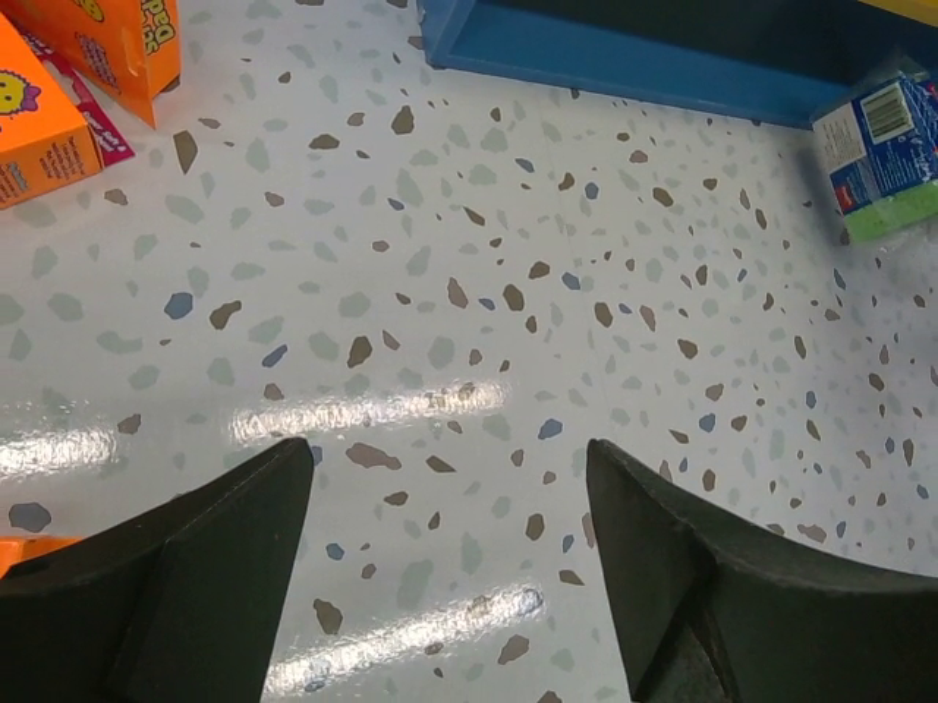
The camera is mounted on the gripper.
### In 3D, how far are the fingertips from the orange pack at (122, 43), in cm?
25.4

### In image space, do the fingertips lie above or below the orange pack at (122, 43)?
below

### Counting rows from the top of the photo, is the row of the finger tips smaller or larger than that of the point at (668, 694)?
smaller

